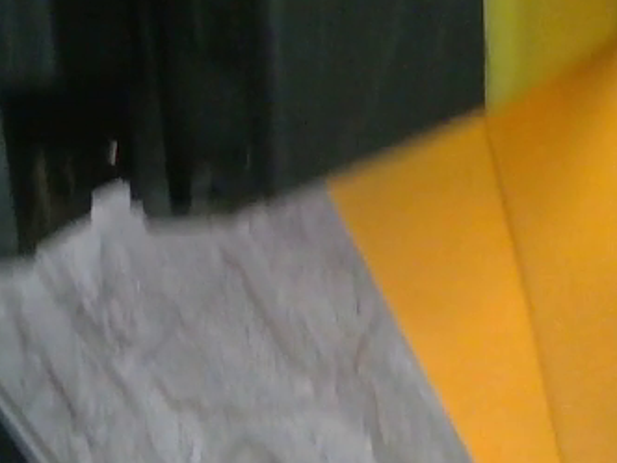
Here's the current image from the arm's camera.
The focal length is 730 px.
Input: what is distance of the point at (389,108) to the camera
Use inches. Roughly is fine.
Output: 4in
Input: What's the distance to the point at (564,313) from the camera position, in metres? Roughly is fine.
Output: 0.14m
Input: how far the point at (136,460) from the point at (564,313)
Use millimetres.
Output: 176mm
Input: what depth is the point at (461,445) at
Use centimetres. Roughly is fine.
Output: 16cm
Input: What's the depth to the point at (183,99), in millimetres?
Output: 114mm
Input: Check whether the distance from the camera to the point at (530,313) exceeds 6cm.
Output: yep
